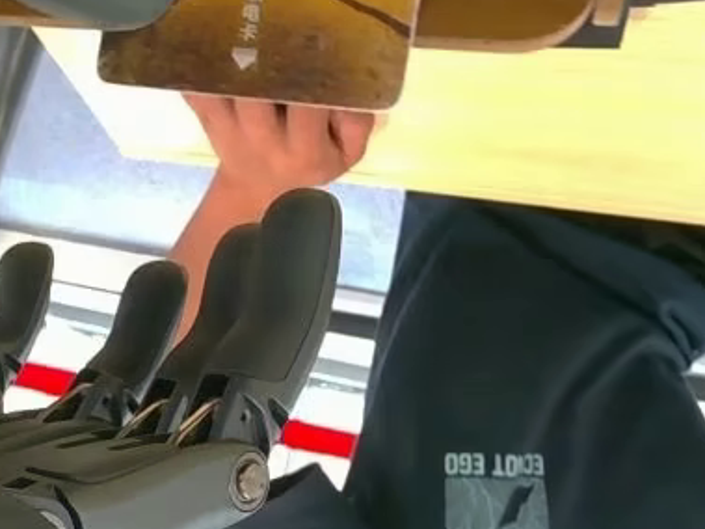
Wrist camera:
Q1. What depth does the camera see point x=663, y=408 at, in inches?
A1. Somewhere near 18.0 in.

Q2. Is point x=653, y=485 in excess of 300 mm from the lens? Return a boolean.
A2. True

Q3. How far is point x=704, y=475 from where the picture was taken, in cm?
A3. Roughly 44.8 cm.

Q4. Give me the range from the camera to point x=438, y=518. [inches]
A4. Estimated at 16.1 in.

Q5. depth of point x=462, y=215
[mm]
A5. Somewhere near 483 mm.

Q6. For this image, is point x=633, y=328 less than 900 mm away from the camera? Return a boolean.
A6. True

